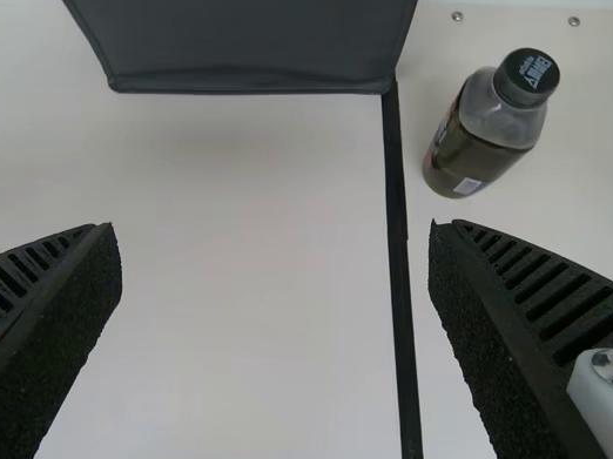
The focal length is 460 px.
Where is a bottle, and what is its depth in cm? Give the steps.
Pixel: (492, 126)
Opposite edges: (454, 102), (534, 147)
Apparent size = √((534 - 454)² + (147 - 102)²) = 92 px
Physical size ≈ 6.8 cm
Depth = focal length × physical size / apparent size = 460 × 6.8 / 92 = 34.0 cm
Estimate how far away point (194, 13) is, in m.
0.375
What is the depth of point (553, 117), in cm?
49.2
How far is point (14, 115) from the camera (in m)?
0.468
